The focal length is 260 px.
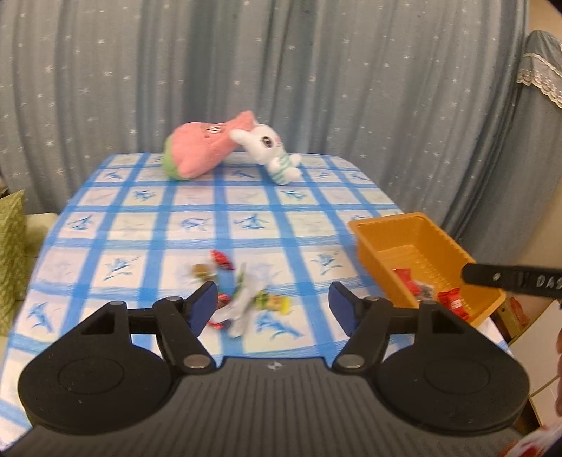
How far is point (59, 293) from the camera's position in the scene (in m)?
0.292

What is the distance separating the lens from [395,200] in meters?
1.203

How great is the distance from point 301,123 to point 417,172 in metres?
0.663

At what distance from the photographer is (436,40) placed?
71.9 cm

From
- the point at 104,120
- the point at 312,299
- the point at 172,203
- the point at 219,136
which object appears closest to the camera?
the point at 312,299

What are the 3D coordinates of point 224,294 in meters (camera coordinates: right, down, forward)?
(-0.068, 0.100, 0.354)

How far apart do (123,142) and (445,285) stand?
3.114 ft

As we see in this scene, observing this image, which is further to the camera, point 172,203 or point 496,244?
point 496,244

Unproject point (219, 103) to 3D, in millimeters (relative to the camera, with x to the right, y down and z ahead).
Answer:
(-168, -370, 748)

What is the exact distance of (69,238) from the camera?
0.384m

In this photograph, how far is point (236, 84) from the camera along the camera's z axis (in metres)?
0.671

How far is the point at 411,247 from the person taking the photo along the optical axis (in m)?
0.505

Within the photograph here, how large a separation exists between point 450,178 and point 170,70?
1.242m

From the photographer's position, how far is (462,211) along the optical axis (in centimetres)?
120.9

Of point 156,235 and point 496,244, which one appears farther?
point 496,244

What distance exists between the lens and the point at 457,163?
3.262ft

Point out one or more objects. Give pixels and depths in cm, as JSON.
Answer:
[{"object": "white bunny plush", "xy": [266, 149], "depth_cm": 57.0}]

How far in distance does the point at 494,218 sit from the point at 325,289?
114.1 cm
